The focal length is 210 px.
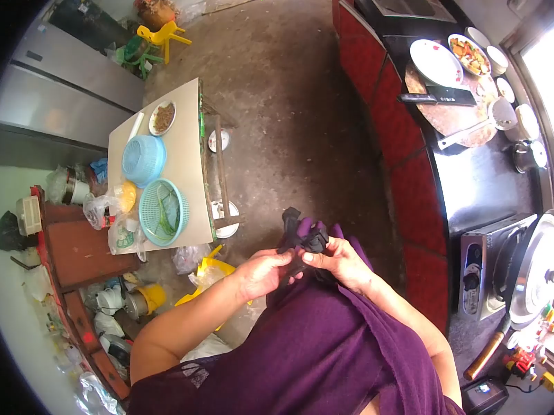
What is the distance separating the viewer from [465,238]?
0.421 meters

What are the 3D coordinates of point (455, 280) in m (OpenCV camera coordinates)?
(0.548, 0.235, 0.457)

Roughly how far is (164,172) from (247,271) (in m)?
0.947

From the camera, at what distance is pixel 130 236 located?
86.0 cm

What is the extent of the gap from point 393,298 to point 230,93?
5.323 feet

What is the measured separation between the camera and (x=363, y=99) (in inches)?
42.19

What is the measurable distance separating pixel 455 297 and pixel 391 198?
786 mm

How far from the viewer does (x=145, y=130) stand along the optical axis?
897 millimetres

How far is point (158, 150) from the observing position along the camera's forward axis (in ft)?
2.736

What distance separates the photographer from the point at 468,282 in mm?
389

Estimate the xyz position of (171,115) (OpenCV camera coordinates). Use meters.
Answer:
(-0.504, -0.419, 0.835)

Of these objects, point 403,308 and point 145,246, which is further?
point 145,246

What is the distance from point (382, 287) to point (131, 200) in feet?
3.510

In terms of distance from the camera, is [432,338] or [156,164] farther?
[156,164]

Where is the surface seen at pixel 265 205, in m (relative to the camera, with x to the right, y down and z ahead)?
(-0.073, -0.013, 1.331)

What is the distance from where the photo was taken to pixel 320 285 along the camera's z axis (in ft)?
1.143

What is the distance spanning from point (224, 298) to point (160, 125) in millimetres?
901

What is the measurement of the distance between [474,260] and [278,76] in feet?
4.929

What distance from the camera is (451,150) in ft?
1.450

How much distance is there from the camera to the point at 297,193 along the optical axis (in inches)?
51.62
